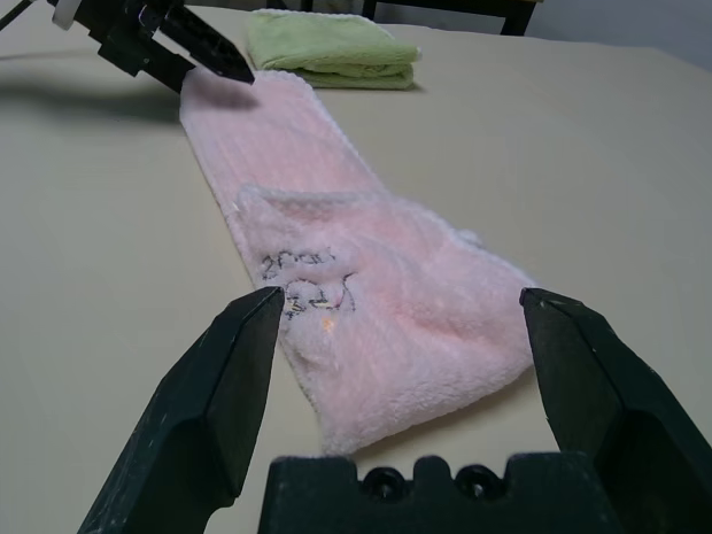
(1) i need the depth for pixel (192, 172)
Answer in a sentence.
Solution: Looking through the camera, pixel (192, 172) is about 310 mm away.
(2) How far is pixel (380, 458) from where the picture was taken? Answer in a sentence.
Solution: The depth of pixel (380, 458) is 184 mm.
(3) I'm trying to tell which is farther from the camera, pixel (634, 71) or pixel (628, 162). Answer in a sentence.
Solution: Between pixel (634, 71) and pixel (628, 162), the greater distance from the camera belongs to pixel (634, 71).
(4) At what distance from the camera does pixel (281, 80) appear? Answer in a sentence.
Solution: Looking through the camera, pixel (281, 80) is about 409 mm away.
